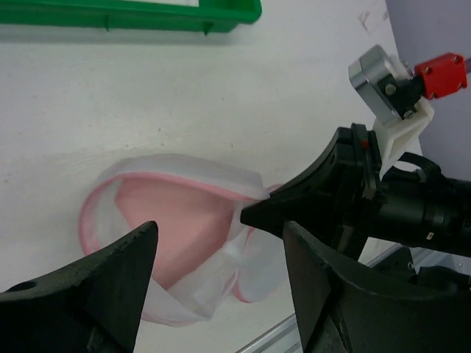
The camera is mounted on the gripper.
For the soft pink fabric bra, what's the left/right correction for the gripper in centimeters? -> 2.4 centimetres left
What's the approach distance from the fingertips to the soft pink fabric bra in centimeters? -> 2.8 centimetres
